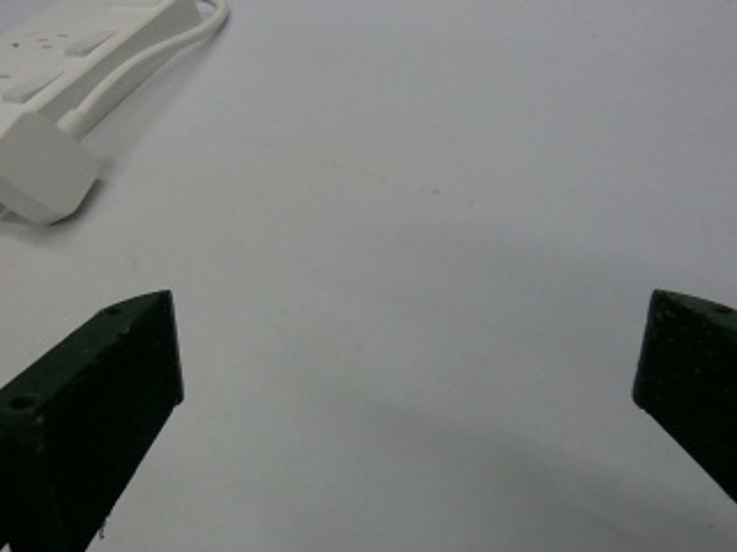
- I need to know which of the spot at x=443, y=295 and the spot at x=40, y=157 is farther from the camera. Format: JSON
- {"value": "spot at x=40, y=157"}
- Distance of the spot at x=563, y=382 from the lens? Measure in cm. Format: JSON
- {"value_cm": 14}
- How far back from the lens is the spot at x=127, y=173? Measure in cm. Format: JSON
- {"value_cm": 23}
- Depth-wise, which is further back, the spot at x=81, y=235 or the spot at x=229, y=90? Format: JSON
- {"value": "spot at x=229, y=90"}
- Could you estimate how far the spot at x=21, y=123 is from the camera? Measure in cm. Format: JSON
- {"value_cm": 19}
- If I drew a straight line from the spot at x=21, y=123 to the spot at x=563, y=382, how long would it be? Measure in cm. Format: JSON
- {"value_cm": 22}
